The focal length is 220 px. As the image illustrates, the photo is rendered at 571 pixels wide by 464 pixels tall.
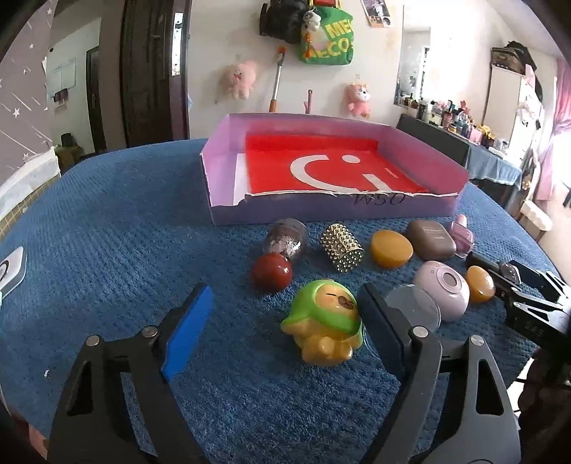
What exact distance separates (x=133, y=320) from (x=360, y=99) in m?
1.47

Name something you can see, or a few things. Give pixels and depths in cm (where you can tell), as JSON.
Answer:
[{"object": "clear disc", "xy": [414, 307]}, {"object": "amber puck", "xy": [391, 248], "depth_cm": 16.0}, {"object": "box", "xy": [357, 211], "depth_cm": 20.0}, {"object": "studded gold cylinder", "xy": [342, 248], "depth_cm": 15.1}, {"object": "glitter vial", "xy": [287, 237], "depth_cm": 15.4}, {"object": "green-and-yellow duck toy", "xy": [325, 327], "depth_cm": 9.2}]

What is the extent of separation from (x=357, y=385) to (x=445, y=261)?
0.498 feet

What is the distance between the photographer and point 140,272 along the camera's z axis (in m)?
0.14

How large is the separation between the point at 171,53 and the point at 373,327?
803mm

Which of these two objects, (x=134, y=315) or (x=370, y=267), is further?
(x=370, y=267)

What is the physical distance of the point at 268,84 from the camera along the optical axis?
109.9cm

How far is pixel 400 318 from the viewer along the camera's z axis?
0.07 meters

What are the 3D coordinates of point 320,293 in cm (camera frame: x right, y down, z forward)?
(1.8, 3.2, 10.2)

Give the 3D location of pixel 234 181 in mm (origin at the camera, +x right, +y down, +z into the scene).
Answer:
(-61, -59, 270)

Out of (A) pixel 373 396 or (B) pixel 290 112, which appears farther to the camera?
(B) pixel 290 112

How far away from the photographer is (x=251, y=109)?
1181 millimetres

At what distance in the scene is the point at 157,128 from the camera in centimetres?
69.2

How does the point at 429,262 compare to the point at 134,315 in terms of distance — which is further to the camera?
the point at 429,262

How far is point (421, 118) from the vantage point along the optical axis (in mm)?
1234

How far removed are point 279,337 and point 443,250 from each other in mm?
164

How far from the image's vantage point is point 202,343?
4.29 inches

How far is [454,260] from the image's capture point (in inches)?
6.79
